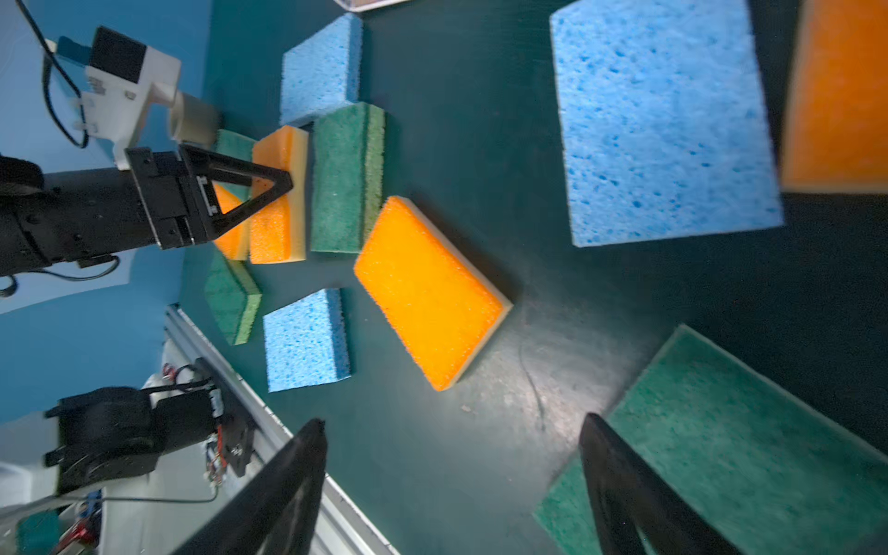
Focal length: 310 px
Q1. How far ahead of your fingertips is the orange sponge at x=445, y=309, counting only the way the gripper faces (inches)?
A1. ~4.1 inches

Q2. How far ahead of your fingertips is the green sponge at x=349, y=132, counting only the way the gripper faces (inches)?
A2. ~8.3 inches

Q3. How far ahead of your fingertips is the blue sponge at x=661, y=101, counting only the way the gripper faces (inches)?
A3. ~3.8 inches

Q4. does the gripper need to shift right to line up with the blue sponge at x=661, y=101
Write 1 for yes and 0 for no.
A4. 1

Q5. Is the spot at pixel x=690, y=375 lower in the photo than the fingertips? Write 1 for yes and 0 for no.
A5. 0

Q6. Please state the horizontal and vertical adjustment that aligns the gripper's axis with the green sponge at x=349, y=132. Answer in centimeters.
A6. 8.0 centimeters left / 6.4 centimeters up

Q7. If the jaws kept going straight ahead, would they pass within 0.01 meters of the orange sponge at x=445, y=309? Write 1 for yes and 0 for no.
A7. 0

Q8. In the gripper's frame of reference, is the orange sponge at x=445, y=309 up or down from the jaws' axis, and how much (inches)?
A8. 1.0 inches down

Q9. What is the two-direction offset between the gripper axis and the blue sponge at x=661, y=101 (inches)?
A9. 3.8 inches right / 3.4 inches up

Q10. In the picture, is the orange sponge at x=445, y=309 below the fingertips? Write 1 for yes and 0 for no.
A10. 0

